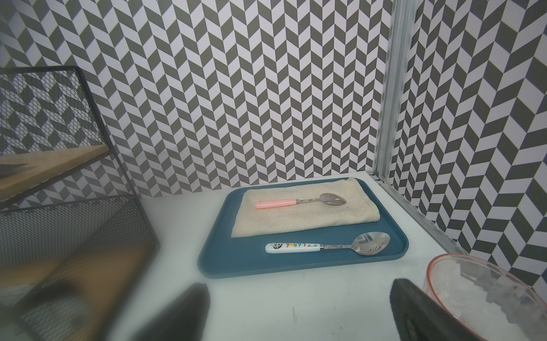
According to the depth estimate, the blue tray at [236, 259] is 28.8 centimetres from the camera.
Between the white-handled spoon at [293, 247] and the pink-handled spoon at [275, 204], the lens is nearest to the white-handled spoon.
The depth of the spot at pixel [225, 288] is 25.3 centimetres.
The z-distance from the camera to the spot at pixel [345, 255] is 28.4 centimetres.
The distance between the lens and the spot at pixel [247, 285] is 25.4 centimetres.
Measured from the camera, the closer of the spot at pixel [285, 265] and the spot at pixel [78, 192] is the spot at pixel [285, 265].
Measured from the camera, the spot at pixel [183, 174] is 50.1 centimetres away.
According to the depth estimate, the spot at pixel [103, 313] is 21.7 centimetres from the camera.
